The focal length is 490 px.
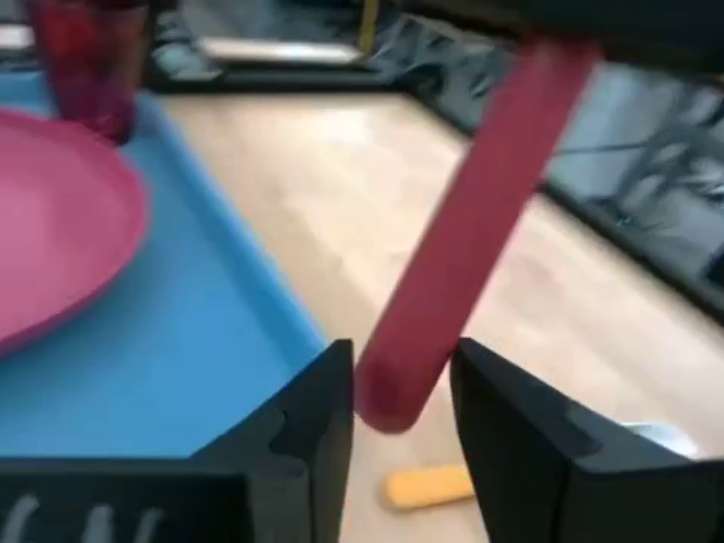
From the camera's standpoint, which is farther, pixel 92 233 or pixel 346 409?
pixel 92 233

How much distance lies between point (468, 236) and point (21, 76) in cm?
49.7

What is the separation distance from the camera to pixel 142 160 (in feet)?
1.34

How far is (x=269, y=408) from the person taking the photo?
0.233ft

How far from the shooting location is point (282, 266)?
356 mm

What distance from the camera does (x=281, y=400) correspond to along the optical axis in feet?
0.24

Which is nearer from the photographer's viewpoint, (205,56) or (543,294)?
(543,294)

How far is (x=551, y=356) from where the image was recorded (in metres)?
0.35

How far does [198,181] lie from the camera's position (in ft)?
1.22

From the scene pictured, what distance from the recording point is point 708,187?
2.68 metres

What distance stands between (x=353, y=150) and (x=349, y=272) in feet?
0.68

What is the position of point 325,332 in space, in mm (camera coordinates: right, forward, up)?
(-24, 317, -40)

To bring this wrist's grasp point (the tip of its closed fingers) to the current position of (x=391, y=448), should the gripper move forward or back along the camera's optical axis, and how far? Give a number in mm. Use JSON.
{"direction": "forward", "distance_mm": 154}

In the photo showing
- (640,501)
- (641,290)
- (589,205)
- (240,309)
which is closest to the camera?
(640,501)

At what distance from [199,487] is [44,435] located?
236mm

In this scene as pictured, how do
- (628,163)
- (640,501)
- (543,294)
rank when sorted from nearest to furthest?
(640,501) < (543,294) < (628,163)

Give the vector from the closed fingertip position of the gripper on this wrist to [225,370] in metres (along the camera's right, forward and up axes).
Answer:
(-0.085, 0.164, -0.037)

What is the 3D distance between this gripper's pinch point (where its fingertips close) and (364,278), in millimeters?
261

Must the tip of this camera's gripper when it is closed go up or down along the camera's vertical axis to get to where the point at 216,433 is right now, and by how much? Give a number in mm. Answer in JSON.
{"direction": "down", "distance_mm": 63}

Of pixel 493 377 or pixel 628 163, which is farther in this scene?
pixel 628 163

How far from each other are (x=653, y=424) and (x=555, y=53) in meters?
0.32

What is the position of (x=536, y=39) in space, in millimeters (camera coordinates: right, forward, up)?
(32, 90, 43)

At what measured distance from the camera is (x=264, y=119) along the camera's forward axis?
529mm

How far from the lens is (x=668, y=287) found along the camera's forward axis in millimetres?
474

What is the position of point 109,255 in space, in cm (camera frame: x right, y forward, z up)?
(-15.5, 29.4, 1.0)

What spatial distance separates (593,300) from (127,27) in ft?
1.43

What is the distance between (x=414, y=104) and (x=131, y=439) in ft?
1.91
